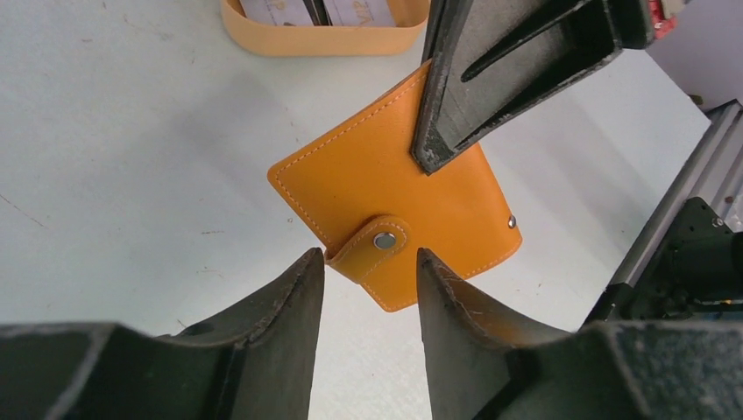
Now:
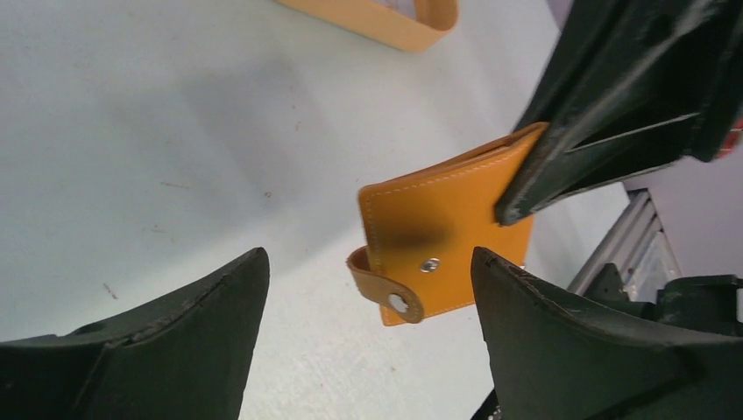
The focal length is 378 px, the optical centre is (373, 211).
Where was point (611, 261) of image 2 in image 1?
[695, 194]
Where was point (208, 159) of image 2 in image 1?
[234, 204]
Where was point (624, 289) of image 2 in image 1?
[719, 222]
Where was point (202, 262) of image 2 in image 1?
[247, 288]
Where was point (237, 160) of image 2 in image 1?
[258, 198]
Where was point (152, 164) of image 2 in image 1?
[192, 220]
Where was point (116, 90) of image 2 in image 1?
[155, 171]
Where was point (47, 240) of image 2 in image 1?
[133, 294]
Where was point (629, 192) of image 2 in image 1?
[709, 110]
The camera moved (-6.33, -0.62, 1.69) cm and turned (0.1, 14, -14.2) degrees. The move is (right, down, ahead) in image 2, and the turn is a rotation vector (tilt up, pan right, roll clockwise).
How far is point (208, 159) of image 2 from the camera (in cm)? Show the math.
Same point in image 1: (234, 204)
Lens distortion: small
Without the rotation = (234, 204) rotated by (-0.1, -14, 14.2) degrees = (124, 153)
Parallax in x = 124 - 208 = -84 px
Pixels from centre = 124 - 373 = -249 px
Depth = (focal length × move right - pixels from centre × move ahead) / parallax = (378 × (-6.33) - (-249) × 1.69) / (-84) = (-2392.74 - (-420.81)) / (-84) = -1971.93 / (-84) = 23.5 cm
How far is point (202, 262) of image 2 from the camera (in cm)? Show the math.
Same point in image 1: (247, 288)
Lens distortion: small
Without the rotation = (247, 288) rotated by (-0.1, -14, 14.2) degrees = (115, 249)
Parallax in x = 115 - 202 = -87 px
Pixels from centre = 115 - 373 = -258 px
Depth = (focal length × move right - pixels from centre × move ahead) / parallax = (378 × (-6.33) - (-258) × 1.69) / (-87) = (-2392.74 - (-436.02)) / (-87) = -1956.72 / (-87) = 22.5 cm
